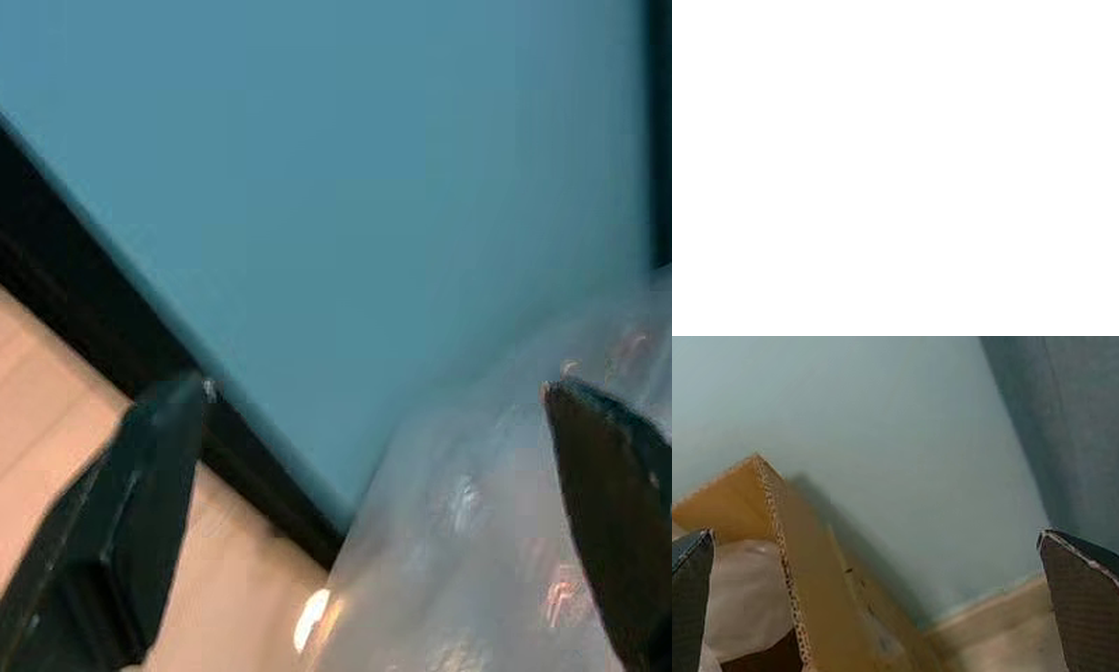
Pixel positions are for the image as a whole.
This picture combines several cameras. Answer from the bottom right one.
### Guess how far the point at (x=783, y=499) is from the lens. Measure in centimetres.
40.4 centimetres

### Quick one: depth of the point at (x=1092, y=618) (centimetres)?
9.6 centimetres

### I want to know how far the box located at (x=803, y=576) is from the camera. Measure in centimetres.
35.6 centimetres

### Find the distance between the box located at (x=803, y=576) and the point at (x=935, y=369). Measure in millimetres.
196 millimetres

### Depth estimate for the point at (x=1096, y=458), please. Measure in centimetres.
39.8 centimetres

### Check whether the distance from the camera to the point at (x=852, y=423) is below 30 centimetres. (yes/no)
no

